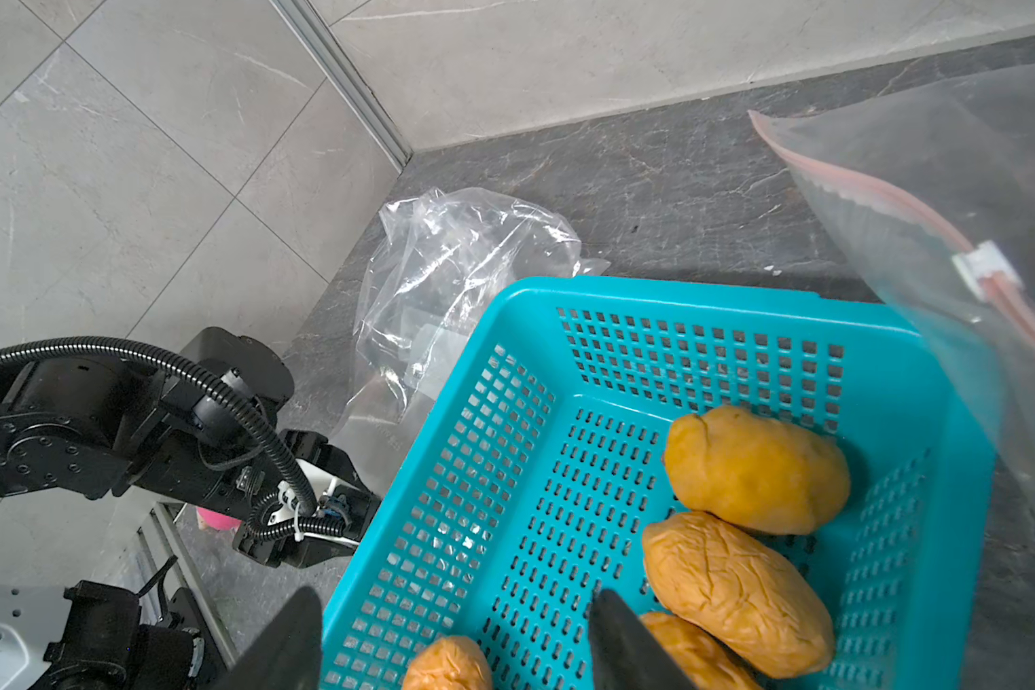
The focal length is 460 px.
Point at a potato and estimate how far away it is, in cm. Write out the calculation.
Location: (717, 576)
Endpoints: (711, 634), (768, 549)
Span in pixels = sqrt((768 - 711)^2 + (634 - 549)^2) = 102 px
Actual span: about 4.7 cm
Depth = focal length * actual span / span in pixels = 460 * 4.7 / 102 = 21.2 cm
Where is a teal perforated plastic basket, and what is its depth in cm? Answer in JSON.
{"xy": [532, 489], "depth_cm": 36.8}
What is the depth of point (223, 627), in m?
0.50
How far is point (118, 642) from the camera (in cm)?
41.3
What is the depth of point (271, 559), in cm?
35.9
